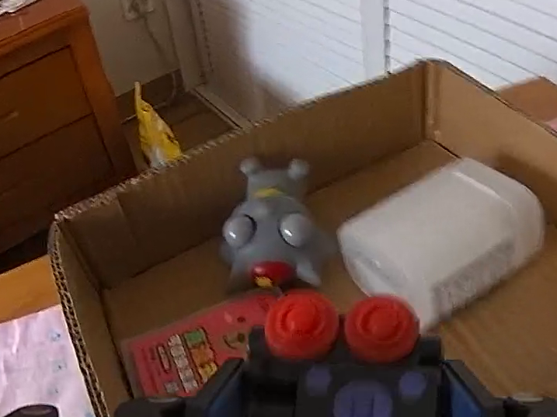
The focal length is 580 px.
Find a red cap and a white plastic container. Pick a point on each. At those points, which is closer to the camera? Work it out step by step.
Red cap: at (380, 328), depth: about 14.1 cm
White plastic container: at (461, 229), depth: about 27.0 cm
Comparison: 14.1 < 27.0
Closer to the camera: red cap
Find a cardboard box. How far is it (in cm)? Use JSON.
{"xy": [134, 254], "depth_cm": 31.2}
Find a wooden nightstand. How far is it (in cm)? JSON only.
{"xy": [4, 131], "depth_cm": 90.6}
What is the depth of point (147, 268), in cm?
32.4
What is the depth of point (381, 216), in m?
0.281
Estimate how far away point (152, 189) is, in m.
0.300
